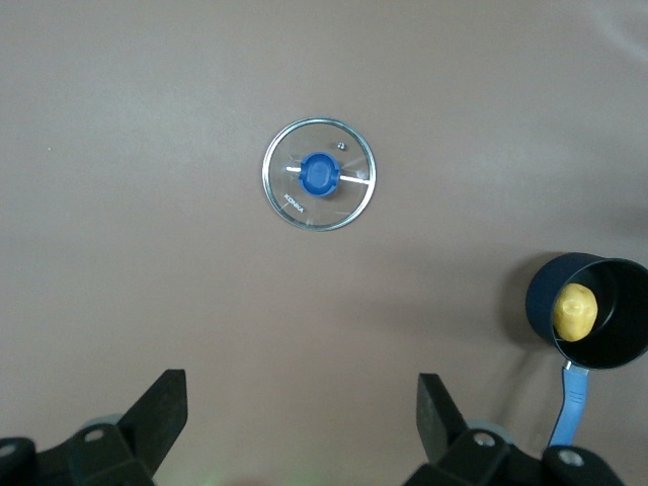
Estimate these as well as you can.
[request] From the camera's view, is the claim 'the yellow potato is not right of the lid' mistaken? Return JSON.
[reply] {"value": "yes"}
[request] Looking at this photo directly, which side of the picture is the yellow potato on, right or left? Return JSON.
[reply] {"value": "right"}
